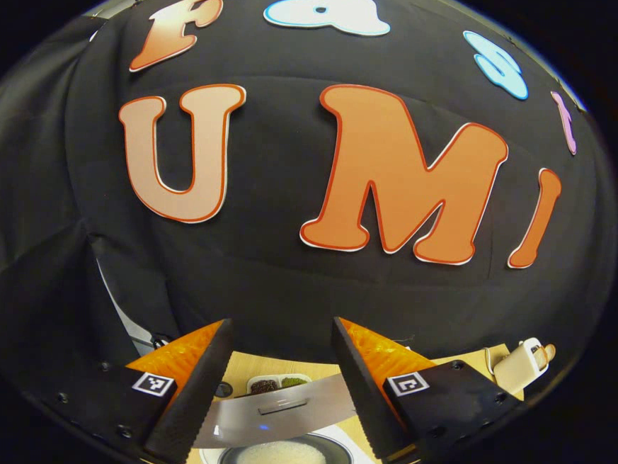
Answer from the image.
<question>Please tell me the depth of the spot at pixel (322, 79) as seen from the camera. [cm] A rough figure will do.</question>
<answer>28 cm.</answer>
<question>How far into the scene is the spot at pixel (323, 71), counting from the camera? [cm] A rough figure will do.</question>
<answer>27 cm.</answer>
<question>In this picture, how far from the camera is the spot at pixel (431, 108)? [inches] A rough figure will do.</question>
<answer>11 in.</answer>
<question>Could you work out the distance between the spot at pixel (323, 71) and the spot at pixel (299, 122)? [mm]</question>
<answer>110 mm.</answer>
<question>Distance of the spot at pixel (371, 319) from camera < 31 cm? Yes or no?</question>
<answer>No.</answer>
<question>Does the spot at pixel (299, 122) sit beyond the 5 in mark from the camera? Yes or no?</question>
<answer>Yes.</answer>
